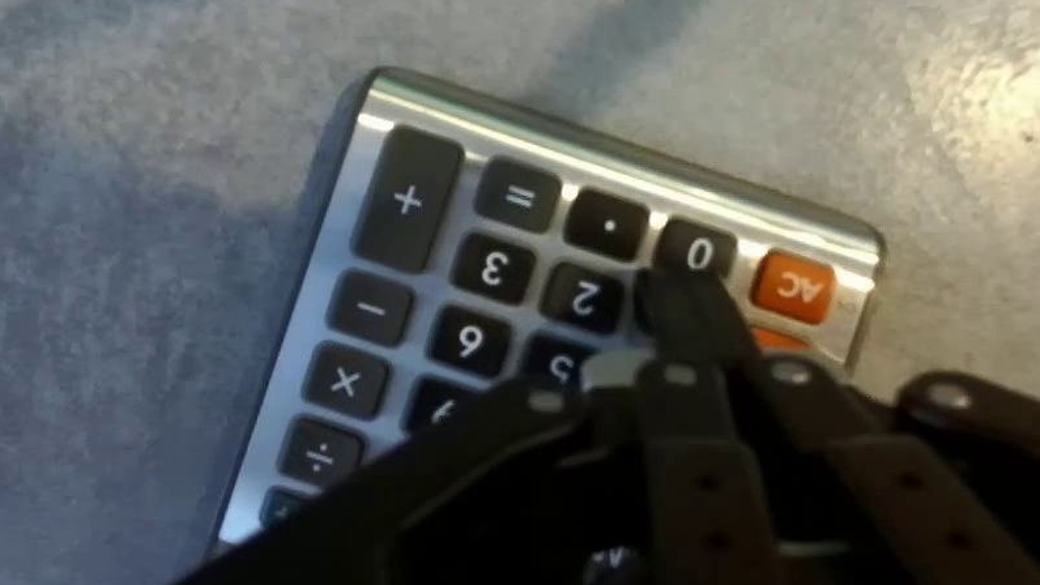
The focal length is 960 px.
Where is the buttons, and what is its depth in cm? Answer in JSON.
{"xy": [471, 337], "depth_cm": 17.6}
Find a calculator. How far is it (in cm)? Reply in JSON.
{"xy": [536, 281], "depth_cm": 17.7}
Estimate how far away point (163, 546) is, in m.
0.192
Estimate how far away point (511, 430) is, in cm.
11.4
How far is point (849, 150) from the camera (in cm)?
18.8
